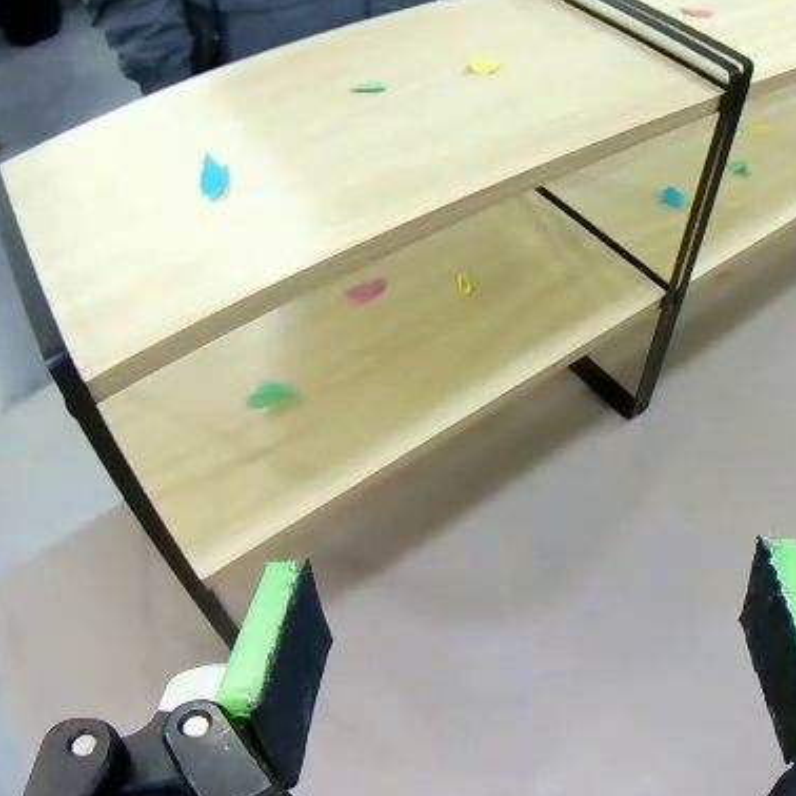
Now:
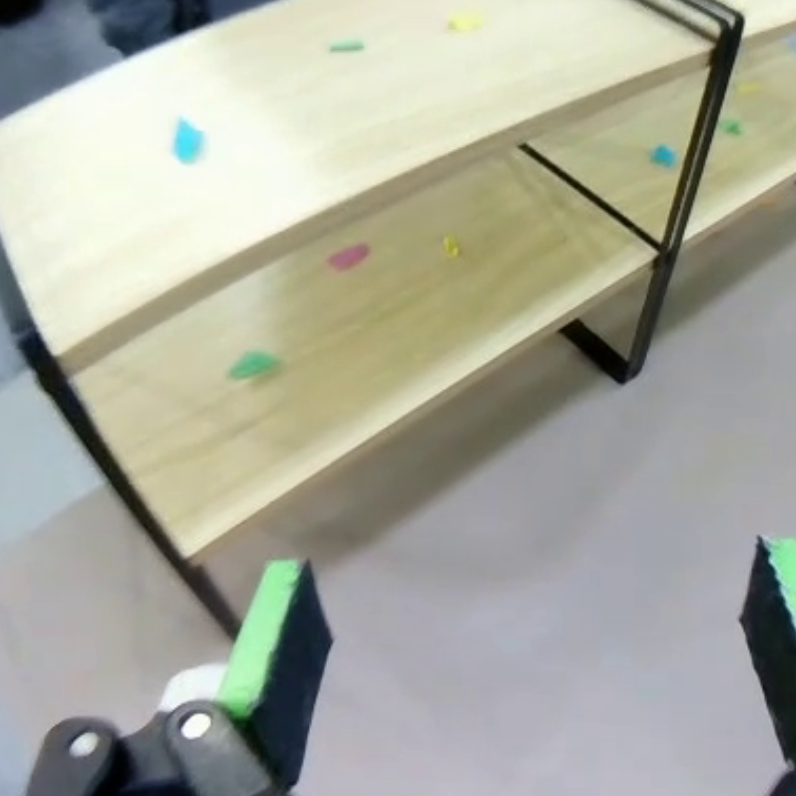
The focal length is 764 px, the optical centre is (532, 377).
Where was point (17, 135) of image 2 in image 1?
[46, 166]
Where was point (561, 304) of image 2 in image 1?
[571, 340]
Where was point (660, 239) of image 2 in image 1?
[668, 278]
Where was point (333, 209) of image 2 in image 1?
[355, 248]
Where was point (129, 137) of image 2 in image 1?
[156, 171]
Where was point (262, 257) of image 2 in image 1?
[285, 293]
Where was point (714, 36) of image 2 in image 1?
[724, 83]
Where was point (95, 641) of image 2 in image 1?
[106, 660]
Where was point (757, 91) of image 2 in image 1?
[766, 132]
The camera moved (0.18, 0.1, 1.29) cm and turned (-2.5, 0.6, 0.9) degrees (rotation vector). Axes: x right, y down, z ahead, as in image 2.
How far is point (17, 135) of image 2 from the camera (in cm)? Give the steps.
In image 1: (46, 166)
Lens distortion: too large to triangulate
Depth by eye ≈ 32.6 cm
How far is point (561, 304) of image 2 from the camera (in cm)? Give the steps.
In image 1: (571, 340)
Lens distortion: small
Without the rotation = (571, 340) rotated by (2.5, -0.6, -0.9) degrees = (562, 306)
Shift in y = 306 - 304 = 2 px, too small to triangulate
Depth by eye ≈ 52.9 cm
